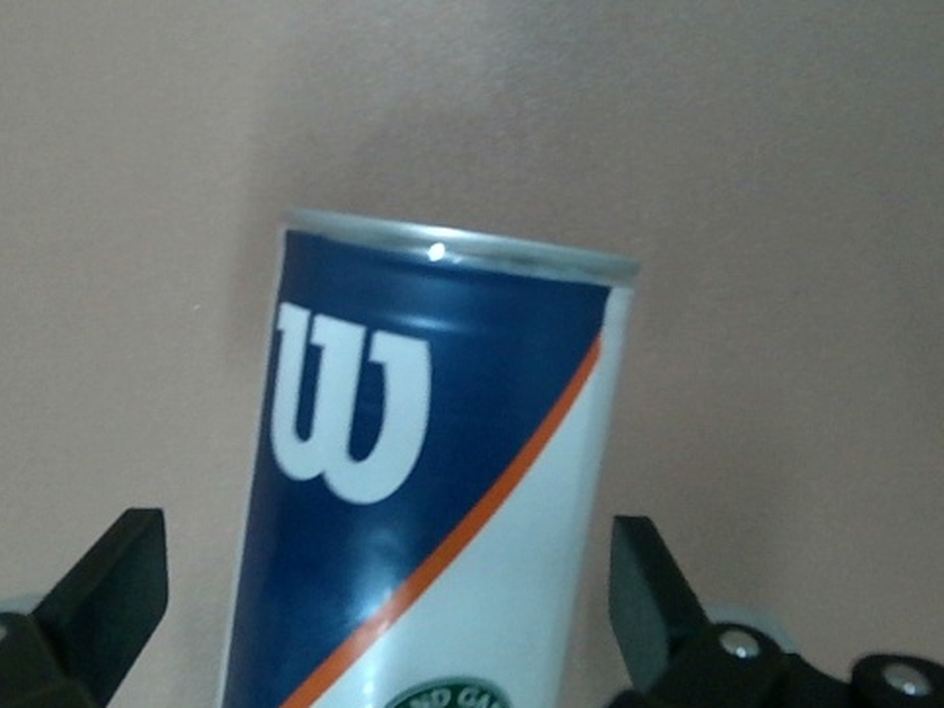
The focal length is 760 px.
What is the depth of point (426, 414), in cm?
12.7
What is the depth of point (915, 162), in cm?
19.1
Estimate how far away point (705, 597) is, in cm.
19.9
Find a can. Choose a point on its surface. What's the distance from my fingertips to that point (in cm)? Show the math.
Where the fingertips would meet: pixel (389, 558), depth ≈ 16.4 cm
Can: pixel (432, 480), depth ≈ 12.8 cm
Ahead = object depth - fingertip depth = 12.8 - 16.4 = -3.6 cm
Right of the fingertips ≈ 0.9 cm
Down from the fingertips ≈ -2.7 cm
Distance = sqrt(ahead^2 + right^2 + down^2) = sqrt((-3.6)^2 + 0.9^2 + (-2.7)^2) = 4.6 cm
